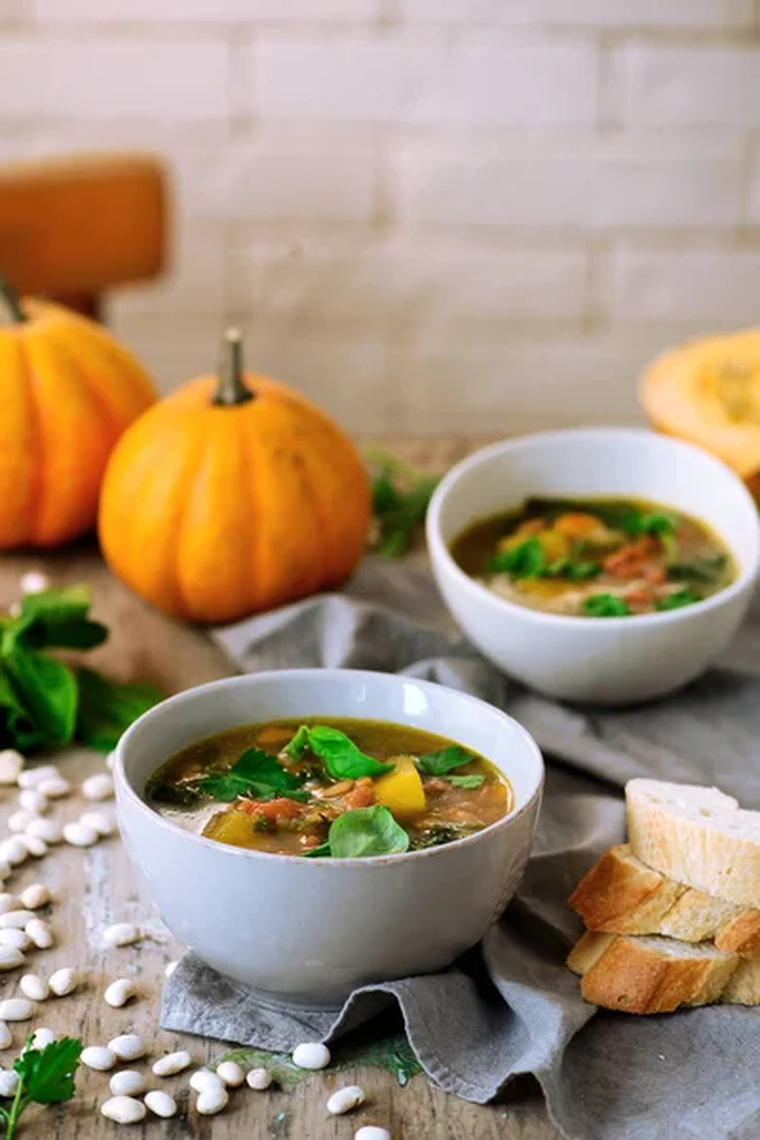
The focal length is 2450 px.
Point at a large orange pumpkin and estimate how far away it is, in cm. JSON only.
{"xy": [232, 496], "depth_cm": 109.0}
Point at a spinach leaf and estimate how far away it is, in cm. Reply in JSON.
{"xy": [335, 753], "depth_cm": 85.3}
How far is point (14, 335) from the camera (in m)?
1.168
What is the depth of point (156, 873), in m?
0.792
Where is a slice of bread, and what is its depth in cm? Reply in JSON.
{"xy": [650, 971], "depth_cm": 81.0}
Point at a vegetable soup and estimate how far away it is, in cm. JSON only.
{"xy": [329, 787], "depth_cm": 84.2}
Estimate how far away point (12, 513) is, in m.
1.168
